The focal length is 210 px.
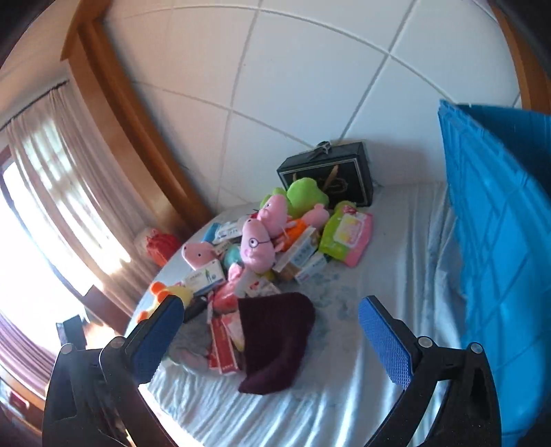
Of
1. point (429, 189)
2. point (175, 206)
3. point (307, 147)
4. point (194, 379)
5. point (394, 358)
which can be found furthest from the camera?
point (175, 206)

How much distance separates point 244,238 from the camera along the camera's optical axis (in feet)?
1.620

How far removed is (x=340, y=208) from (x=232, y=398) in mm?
533

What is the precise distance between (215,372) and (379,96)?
83.5 centimetres

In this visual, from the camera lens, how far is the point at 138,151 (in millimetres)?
934

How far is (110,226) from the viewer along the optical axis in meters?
1.436

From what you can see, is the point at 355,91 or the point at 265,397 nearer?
the point at 265,397

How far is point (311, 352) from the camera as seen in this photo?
13.98 inches

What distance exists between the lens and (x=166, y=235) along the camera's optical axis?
1.115 m

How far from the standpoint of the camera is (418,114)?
423mm

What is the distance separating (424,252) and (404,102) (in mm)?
419

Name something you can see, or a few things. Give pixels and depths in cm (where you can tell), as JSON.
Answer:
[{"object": "dark maroon knitted cloth", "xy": [276, 344], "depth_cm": 35.3}, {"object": "blue ribbed bin", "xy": [499, 224]}]

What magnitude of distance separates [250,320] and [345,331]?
0.186 metres

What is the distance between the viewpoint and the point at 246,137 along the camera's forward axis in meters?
0.749

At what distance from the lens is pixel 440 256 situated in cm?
33.8

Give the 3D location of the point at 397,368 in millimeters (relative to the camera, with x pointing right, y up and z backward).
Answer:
(52, -56, -63)

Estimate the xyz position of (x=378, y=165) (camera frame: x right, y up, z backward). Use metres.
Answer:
(0.346, 0.224, -0.598)

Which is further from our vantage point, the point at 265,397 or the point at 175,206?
the point at 175,206
